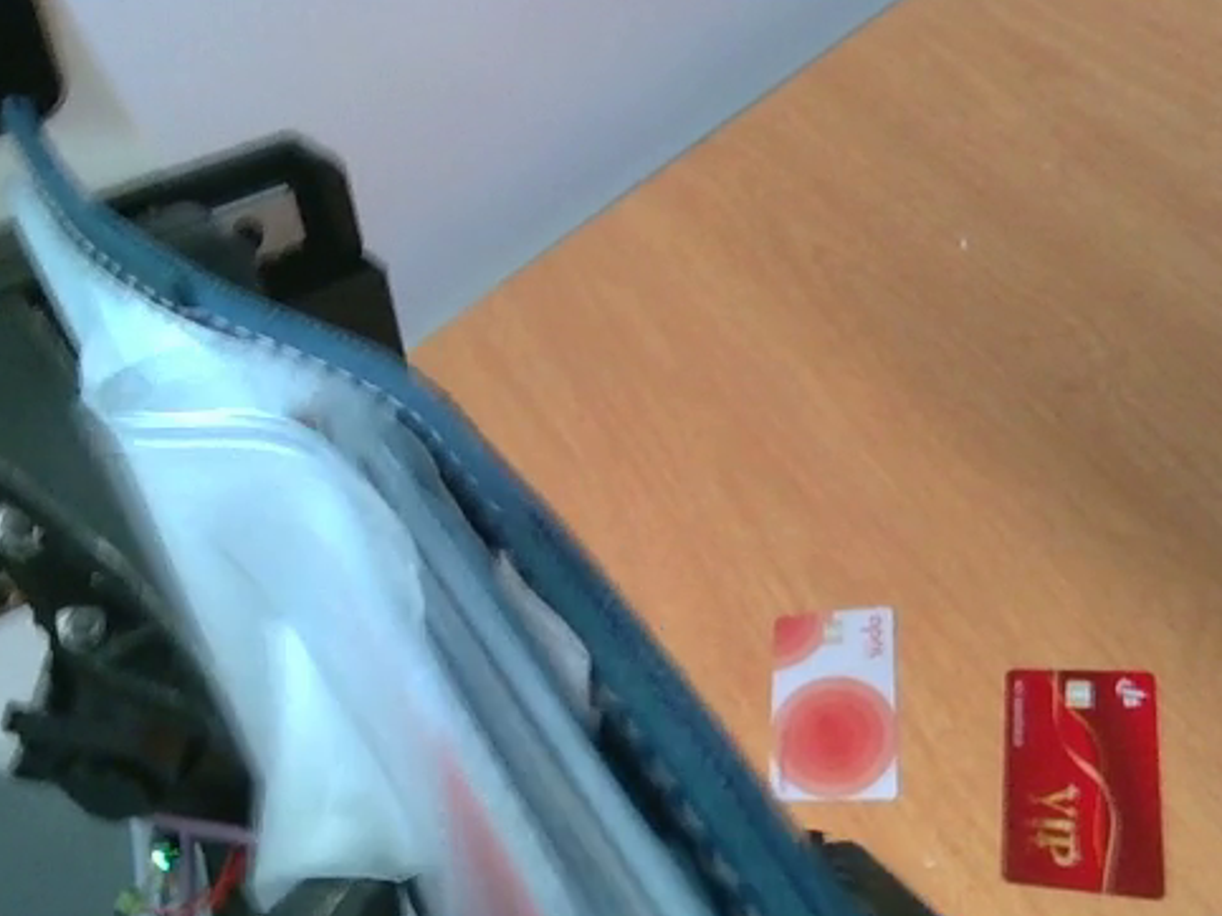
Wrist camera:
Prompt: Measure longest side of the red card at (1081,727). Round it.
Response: 8 cm, roughly.

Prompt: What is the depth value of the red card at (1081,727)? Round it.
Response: That's 38 cm.

